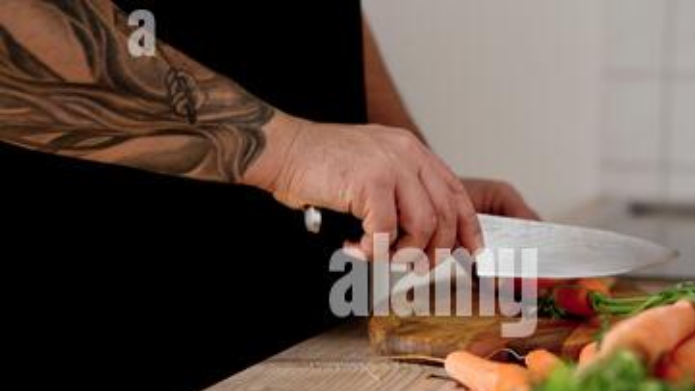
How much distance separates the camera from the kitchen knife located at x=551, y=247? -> 1.51 m
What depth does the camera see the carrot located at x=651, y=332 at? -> 1.26 m
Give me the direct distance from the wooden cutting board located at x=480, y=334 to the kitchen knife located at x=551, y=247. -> 0.12 m
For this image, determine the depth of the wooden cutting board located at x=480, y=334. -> 1.44 m
